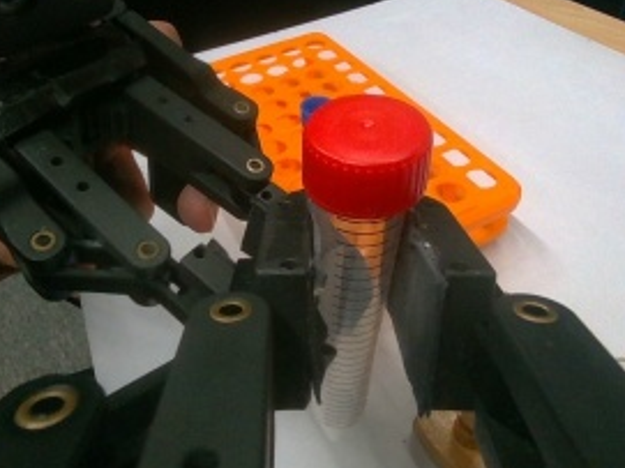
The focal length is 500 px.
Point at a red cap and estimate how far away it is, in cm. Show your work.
Pixel: (367, 144)
Edges: (303, 156), (430, 156)
Apparent size = 430 − 303 = 127 px
True size ≈ 1.7 cm
Depth = focal length × true size / apparent size = 500 × 1.7 / 127 = 6.7 cm
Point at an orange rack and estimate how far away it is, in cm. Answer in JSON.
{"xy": [303, 68], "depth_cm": 39.3}
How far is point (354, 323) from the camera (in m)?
0.092
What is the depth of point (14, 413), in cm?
5.6
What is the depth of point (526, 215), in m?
0.321
